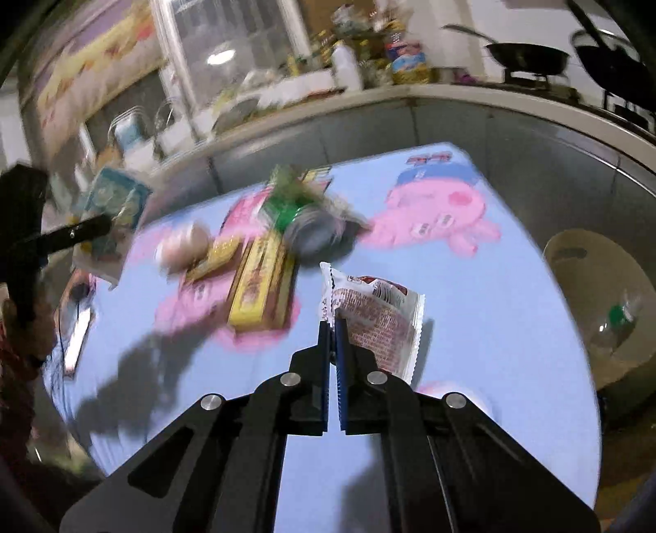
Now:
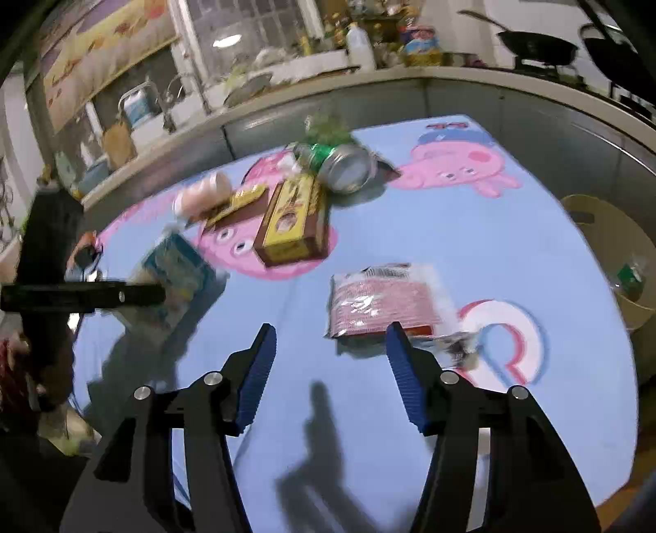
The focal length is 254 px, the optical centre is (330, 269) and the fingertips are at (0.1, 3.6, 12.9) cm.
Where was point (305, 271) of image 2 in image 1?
[268, 345]
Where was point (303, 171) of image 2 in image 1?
[271, 232]
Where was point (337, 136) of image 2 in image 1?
[302, 195]
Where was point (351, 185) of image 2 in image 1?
[317, 249]
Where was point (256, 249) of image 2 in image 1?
[225, 318]
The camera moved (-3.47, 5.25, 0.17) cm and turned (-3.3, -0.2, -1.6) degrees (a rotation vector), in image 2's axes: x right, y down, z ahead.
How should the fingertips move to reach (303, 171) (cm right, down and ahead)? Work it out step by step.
In image 1: (271, 232)
Lens distortion: too large to triangulate
Estimated depth ≈ 29.6 cm
Right of the camera ≈ -3.3 cm
Down from the camera ≈ -12.0 cm
Offset = (right, down, depth) − fingertips = (-3.3, -12.0, 29.6) − (0.1, 3.6, 12.9) = (-3.4, -15.6, 16.7) cm
Is that point where the fingertips would close? no
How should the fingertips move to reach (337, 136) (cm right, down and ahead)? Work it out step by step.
In image 1: (302, 195)
Lens distortion: too large to triangulate
Estimated depth ≈ 24.4 cm
Right of the camera ≈ 0.8 cm
Down from the camera ≈ -14.2 cm
Offset = (right, down, depth) − fingertips = (0.8, -14.2, 24.4) − (0.1, 3.6, 12.9) = (0.7, -17.8, 11.5) cm
Is that point where the fingertips would close? no
